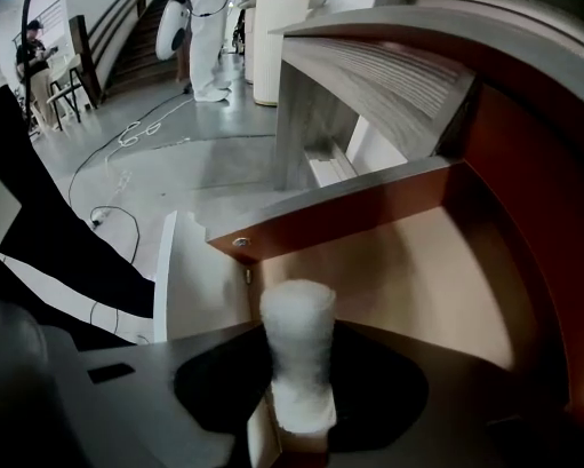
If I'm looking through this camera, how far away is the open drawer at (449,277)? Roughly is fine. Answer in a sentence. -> In this image, the depth of the open drawer at (449,277) is roughly 10 cm.
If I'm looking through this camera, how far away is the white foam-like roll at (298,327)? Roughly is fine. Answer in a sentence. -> In this image, the depth of the white foam-like roll at (298,327) is roughly 8 cm.
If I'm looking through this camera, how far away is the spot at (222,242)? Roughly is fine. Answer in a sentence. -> In this image, the depth of the spot at (222,242) is roughly 12 cm.
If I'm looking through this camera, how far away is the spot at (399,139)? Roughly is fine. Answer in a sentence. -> In this image, the depth of the spot at (399,139) is roughly 11 cm.
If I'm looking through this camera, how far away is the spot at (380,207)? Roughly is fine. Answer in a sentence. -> In this image, the depth of the spot at (380,207) is roughly 11 cm.
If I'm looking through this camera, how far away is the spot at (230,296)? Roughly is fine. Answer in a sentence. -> In this image, the depth of the spot at (230,296) is roughly 12 cm.
